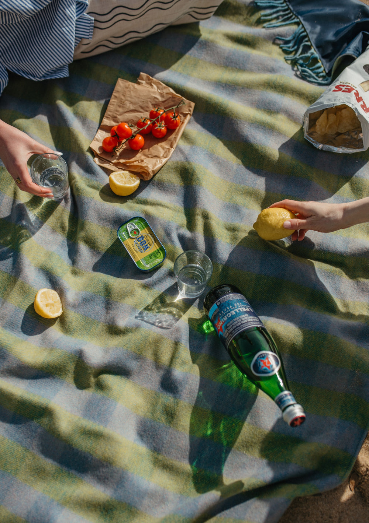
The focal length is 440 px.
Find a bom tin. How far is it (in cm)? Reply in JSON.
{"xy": [141, 244], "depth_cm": 84.7}
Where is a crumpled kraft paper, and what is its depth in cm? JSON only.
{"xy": [130, 112], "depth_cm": 94.4}
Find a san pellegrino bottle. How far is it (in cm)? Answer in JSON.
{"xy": [251, 347], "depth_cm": 71.8}
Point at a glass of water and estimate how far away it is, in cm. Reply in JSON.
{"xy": [192, 273], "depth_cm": 84.5}
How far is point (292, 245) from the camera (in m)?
0.86
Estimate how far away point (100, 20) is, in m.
0.92
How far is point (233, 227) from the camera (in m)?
0.87
